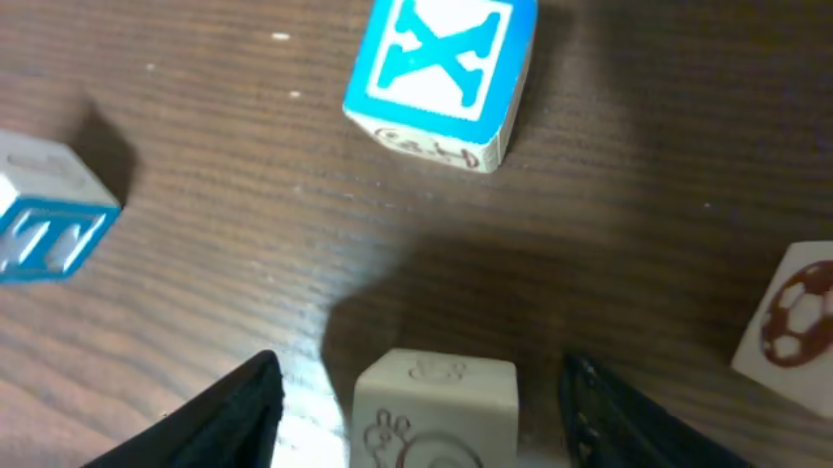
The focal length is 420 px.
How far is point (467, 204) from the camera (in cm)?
10.5
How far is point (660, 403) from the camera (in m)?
0.09
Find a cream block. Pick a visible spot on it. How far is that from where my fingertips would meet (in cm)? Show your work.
Where the fingertips would meet: at (411, 387), depth ≈ 9.5 cm
Cream block: at (436, 406), depth ≈ 7.5 cm
Forward = object depth − fingertip depth = 7.5 − 9.5 = -2.0 cm
Right of the fingertips ≈ 0.4 cm
Down from the fingertips ≈ -0.4 cm
Straight-line distance = √(forward² + right² + down²) = √((-2.0)² + 0.4² + (-0.4)²) = 2.1 cm
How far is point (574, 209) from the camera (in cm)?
10.0
